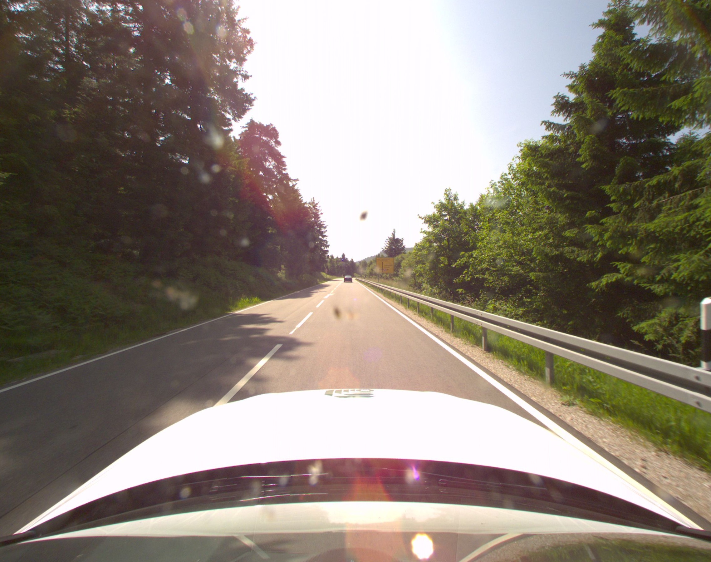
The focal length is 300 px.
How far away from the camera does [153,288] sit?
520 inches

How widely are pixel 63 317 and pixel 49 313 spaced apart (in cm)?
40

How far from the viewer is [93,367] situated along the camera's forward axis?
527 centimetres

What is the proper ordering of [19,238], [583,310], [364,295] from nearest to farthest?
[19,238] < [583,310] < [364,295]

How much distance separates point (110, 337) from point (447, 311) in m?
8.95

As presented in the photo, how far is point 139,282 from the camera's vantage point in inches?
533

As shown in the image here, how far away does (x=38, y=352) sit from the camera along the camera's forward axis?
20.1ft

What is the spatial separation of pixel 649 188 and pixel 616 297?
425 centimetres

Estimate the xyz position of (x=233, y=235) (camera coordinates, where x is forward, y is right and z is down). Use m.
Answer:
(28.15, -11.63, -4.26)

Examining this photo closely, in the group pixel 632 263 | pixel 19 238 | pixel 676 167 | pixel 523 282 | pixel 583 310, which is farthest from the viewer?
pixel 523 282

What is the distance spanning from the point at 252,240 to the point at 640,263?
112 feet

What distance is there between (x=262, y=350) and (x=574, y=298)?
12464 millimetres

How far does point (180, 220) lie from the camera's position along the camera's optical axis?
1644 cm

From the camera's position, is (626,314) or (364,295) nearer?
(626,314)

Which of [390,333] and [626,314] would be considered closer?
[390,333]

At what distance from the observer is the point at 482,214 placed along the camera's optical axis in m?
18.8

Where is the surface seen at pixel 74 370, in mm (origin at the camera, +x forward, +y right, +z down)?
(5161, -4945, 1543)

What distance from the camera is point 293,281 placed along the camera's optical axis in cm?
4117

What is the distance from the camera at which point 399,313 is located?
12.0 meters

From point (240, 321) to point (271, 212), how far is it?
31.6 m

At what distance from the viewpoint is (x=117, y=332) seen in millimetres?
9208

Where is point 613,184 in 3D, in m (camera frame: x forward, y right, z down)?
(10.38, 8.58, -3.20)

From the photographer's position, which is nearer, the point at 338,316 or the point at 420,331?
the point at 420,331
